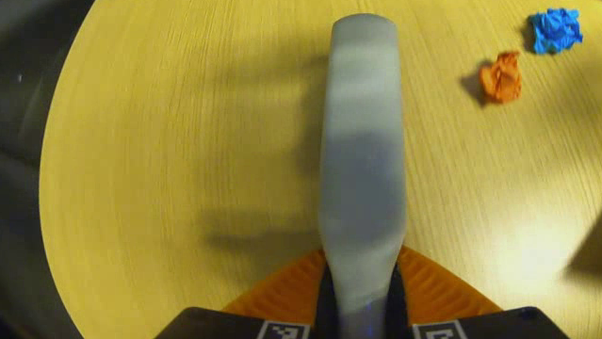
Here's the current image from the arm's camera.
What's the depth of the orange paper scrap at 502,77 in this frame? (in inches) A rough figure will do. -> 6 in or so.
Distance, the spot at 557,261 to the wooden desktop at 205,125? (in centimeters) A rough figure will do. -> It's about 26 cm.
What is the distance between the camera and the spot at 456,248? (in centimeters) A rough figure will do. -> Looks like 16 cm.
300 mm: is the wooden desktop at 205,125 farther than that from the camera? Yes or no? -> no
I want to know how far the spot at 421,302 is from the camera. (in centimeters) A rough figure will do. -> The depth is 9 cm.
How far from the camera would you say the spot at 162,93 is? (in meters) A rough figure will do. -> Somewhere near 0.23 m.
